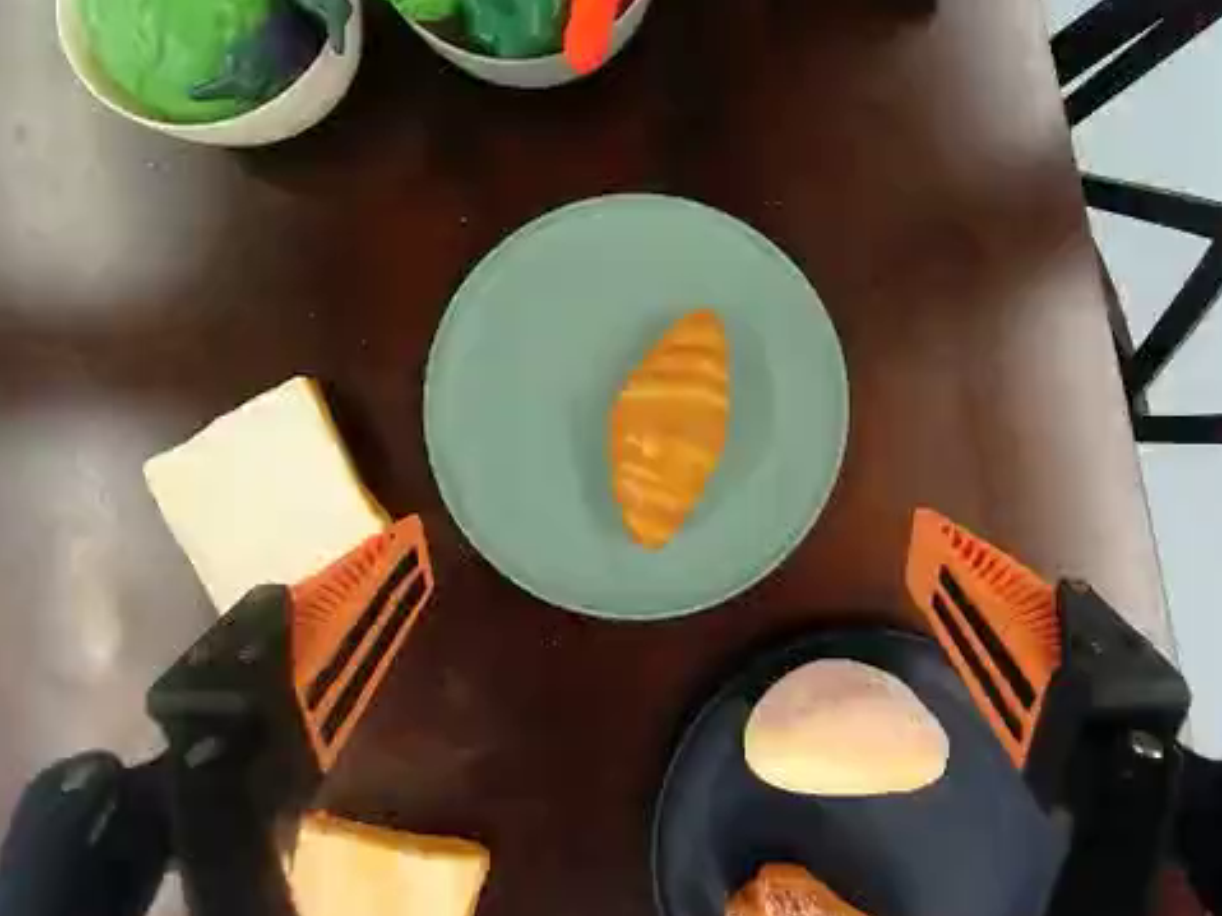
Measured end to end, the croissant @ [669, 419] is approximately 5 inches.
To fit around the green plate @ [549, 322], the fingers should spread 10 inches.
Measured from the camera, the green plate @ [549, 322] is 15 inches away.
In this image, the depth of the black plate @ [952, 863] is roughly 15 inches.
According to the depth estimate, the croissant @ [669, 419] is 13 inches from the camera.
